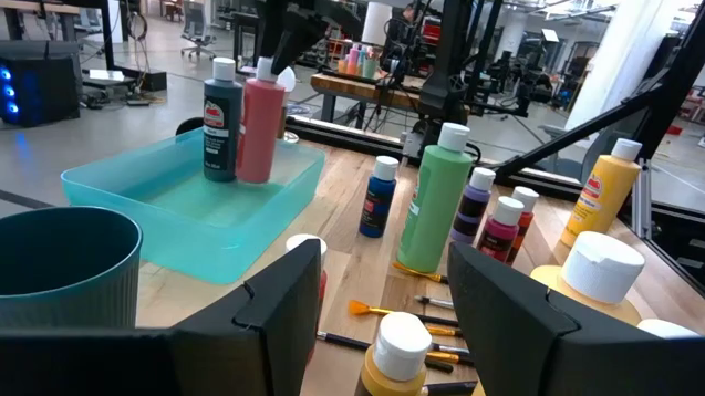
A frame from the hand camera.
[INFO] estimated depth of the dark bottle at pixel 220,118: 0.483 meters.
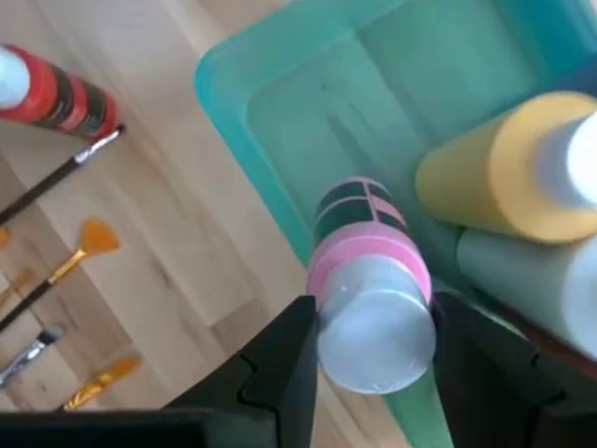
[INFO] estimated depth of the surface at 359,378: 0.099 meters.
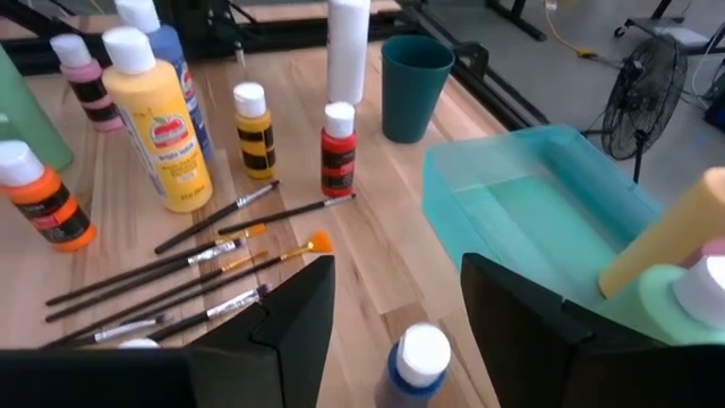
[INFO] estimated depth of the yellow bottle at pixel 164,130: 0.288 meters.
